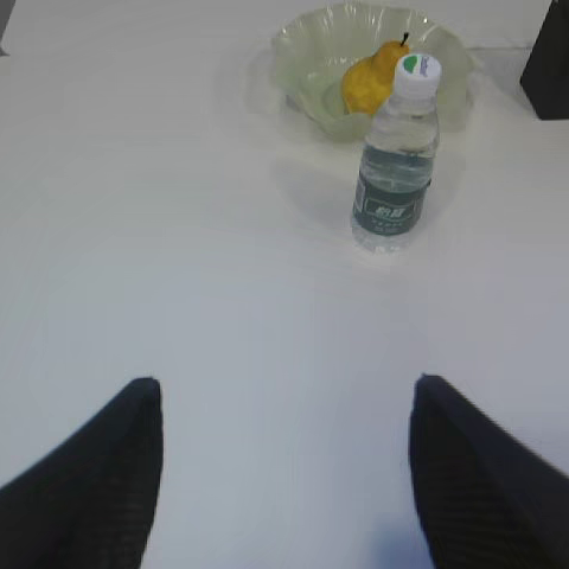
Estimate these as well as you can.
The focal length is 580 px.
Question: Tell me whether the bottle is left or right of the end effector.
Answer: right

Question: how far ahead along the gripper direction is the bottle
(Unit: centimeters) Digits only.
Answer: 32.7

